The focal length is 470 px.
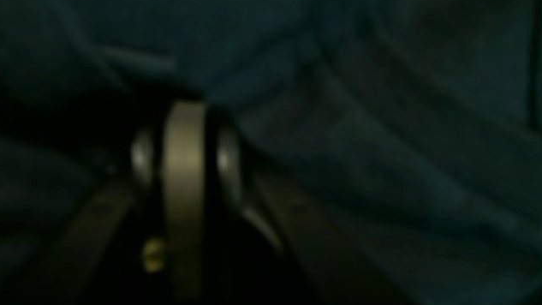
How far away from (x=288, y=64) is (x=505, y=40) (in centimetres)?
5.6

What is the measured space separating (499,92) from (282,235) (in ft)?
0.28

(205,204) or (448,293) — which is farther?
(448,293)

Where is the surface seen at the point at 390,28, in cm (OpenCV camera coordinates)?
(2.9, -3.1, 12.7)

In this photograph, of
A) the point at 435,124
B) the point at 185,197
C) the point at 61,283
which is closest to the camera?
the point at 61,283

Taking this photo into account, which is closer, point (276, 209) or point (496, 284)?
point (276, 209)

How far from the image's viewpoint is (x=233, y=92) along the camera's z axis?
0.383 ft

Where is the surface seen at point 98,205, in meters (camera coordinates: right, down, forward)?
(-0.030, 0.009, 0.078)

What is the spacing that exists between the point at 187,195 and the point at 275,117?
3.9 cm

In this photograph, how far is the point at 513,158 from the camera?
0.13m

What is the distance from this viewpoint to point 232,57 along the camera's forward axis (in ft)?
0.38

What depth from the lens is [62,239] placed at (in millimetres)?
70

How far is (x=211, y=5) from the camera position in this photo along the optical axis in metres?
0.11

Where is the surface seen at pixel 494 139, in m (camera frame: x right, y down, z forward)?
(0.056, -0.003, 0.131)

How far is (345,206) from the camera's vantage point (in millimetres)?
126

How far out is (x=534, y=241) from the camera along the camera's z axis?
5.25 inches

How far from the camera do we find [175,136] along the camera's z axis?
0.294ft

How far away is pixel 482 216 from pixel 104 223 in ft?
0.33

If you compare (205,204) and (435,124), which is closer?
(205,204)

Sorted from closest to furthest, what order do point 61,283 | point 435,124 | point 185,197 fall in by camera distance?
point 61,283
point 185,197
point 435,124

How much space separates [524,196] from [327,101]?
58 millimetres

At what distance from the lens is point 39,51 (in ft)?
0.35
